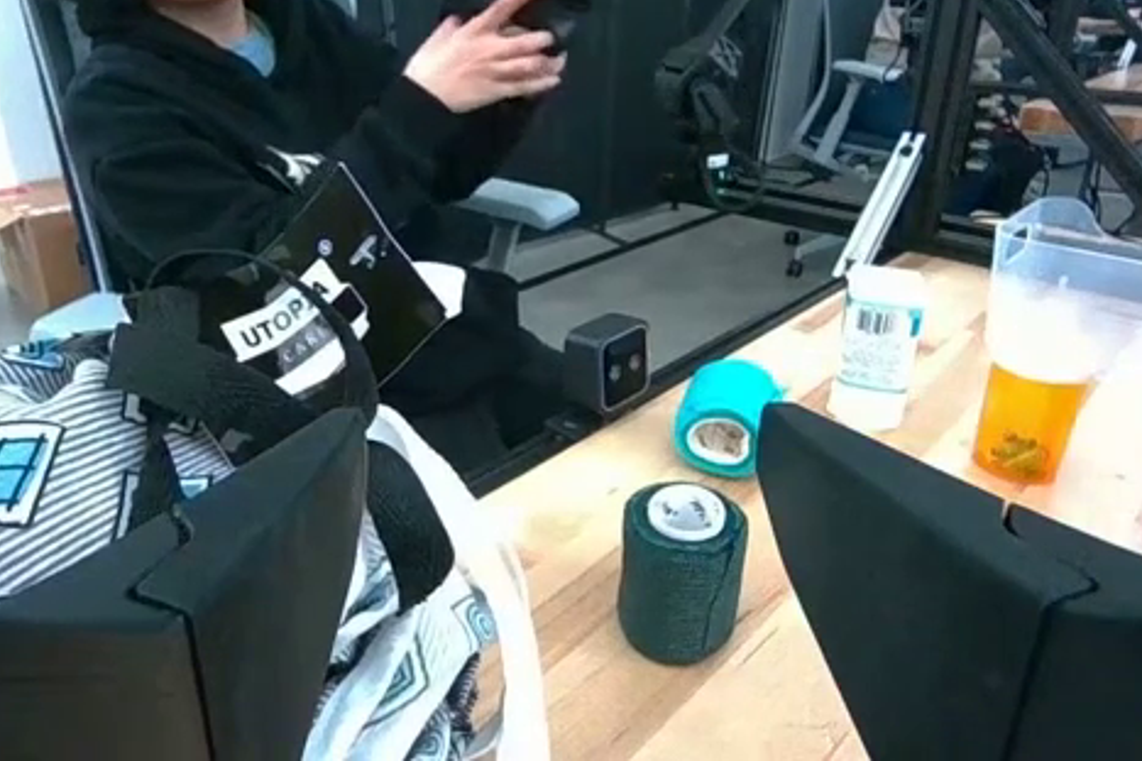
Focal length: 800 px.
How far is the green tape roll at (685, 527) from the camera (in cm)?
29.5
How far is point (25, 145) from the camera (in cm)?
229.9
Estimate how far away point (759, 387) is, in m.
0.407
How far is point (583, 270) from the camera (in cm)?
307.2
